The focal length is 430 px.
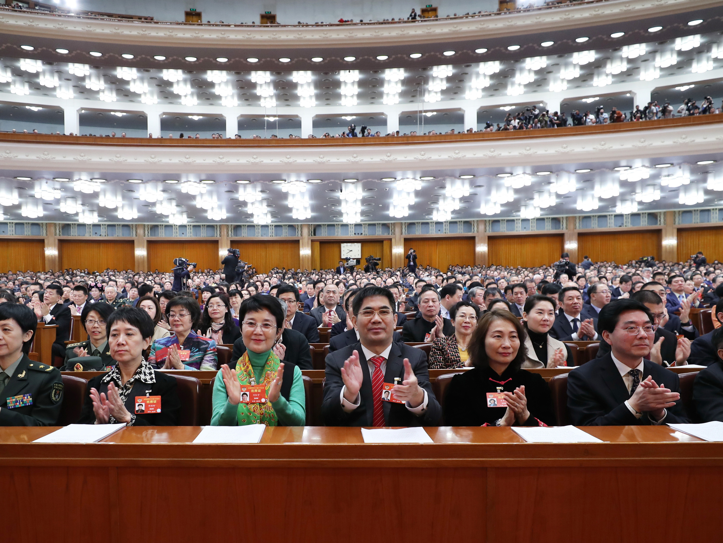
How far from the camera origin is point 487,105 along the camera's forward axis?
62.6ft

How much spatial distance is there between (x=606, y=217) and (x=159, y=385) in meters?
24.9

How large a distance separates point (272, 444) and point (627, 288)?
299 inches

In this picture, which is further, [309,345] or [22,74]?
[22,74]

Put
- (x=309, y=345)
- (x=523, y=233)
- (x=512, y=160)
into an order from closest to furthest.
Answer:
(x=309, y=345)
(x=512, y=160)
(x=523, y=233)

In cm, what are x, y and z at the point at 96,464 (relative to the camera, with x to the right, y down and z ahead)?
(-83, 61, 139)

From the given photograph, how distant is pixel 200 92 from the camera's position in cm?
2011

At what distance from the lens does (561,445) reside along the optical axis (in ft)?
4.29

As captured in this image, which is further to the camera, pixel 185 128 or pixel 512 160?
pixel 185 128

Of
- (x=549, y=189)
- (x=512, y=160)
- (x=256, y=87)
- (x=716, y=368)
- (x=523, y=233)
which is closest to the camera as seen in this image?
(x=716, y=368)

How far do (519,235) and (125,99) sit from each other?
829 inches

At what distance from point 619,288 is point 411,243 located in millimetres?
17884

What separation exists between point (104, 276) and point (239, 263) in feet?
35.0

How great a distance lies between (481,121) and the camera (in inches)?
857

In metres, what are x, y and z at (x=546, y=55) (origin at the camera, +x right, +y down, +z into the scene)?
(7.23, -8.41, 16.44)

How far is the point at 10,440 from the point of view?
1.49 meters

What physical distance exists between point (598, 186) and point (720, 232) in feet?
38.1

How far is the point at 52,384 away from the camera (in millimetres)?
2383

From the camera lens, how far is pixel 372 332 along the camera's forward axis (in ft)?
6.92

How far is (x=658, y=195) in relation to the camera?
16810mm

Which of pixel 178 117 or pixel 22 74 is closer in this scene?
pixel 22 74

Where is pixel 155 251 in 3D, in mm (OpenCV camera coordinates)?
(-12042, -1159, 25749)

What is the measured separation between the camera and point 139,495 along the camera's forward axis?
138cm
